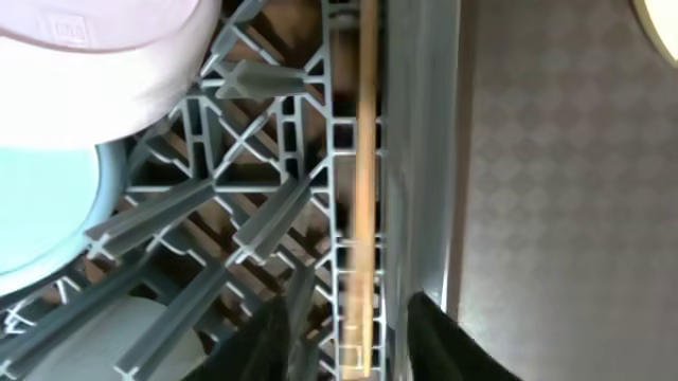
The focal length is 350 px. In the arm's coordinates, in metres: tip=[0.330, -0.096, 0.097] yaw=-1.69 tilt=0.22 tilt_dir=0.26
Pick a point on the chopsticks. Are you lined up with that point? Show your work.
Chopsticks: pixel (366, 191)
Where the gripper would land: (353, 211)
Gap right in the picture ≈ 0.006 m
Gap up in the picture ≈ 0.013 m
Picture right, in the arm's axes = (cos(yaw), sin(yaw)) = (cos(-1.69), sin(-1.69)) = (-0.119, -0.993)
Picture up, in the arm's axes = (-sin(yaw), cos(yaw)) = (0.993, -0.119)
Move = gap right × picture right + gap up × picture up = 0.006 × (-0.119, -0.993) + 0.013 × (0.993, -0.119) = (0.012, -0.008) m
Goal = tip + move = (0.330, -0.096) + (0.012, -0.008) = (0.342, -0.104) m
Length of the move = √(0.012² + (-0.008)²) = 0.014 m
Lined up (within 0.02 m)? 0.014 < 0.02, so yes
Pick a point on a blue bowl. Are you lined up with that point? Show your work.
Blue bowl: pixel (42, 213)
Where the gripper would land: (353, 211)
Gap right in the picture ≈ -0.114 m
Gap up in the picture ≈ 0.017 m
Picture right, in the arm's axes = (cos(yaw), sin(yaw)) = (cos(-1.69), sin(-1.69)) = (-0.119, -0.993)
Picture up, in the arm's axes = (-sin(yaw), cos(yaw)) = (0.993, -0.119)
Move = gap right × picture right + gap up × picture up = -0.114 × (-0.119, -0.993) + 0.017 × (0.993, -0.119) = (0.030, 0.111) m
Goal = tip + move = (0.330, -0.096) + (0.030, 0.111) = (0.360, 0.015) m
Length of the move = √(0.030² + 0.111²) = 0.115 m
Lined up (within 0.02 m)? 0.115 ≥ 0.02, so no
